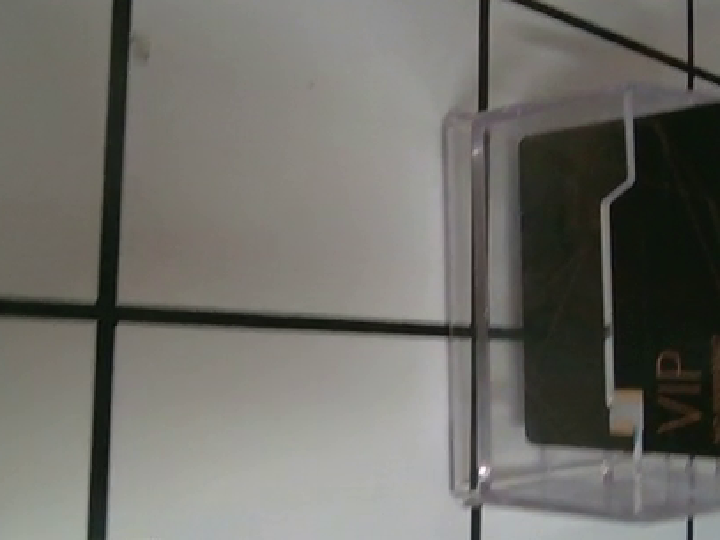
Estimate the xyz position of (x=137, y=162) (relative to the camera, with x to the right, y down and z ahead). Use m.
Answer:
(-0.047, -0.022, 0.149)

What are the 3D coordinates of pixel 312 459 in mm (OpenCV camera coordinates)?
(-11, 45, 163)

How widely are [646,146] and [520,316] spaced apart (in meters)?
0.057

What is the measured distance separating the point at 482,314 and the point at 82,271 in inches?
4.15

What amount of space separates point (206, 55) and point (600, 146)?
0.102 metres

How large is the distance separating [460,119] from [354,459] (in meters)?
0.097

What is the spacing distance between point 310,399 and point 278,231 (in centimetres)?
4.0

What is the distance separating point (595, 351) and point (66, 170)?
134 millimetres

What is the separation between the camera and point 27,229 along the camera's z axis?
0.136 meters

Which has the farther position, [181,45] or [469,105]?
[469,105]

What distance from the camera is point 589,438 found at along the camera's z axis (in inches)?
7.15

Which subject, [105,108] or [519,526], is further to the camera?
[519,526]

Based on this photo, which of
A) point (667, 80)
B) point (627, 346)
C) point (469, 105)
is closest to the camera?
point (627, 346)

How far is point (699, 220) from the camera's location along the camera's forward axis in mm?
168

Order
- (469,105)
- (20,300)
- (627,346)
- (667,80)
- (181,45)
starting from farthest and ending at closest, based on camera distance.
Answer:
1. (667,80)
2. (469,105)
3. (627,346)
4. (181,45)
5. (20,300)

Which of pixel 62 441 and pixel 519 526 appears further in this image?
pixel 519 526

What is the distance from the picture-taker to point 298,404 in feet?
0.534

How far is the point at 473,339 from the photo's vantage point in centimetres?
19.3

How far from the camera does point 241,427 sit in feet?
0.508

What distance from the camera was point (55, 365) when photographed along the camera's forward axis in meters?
0.136

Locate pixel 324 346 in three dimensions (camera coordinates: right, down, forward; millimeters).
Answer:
(-8, 18, 168)

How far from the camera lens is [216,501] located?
5.91 inches

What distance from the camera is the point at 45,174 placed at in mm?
139
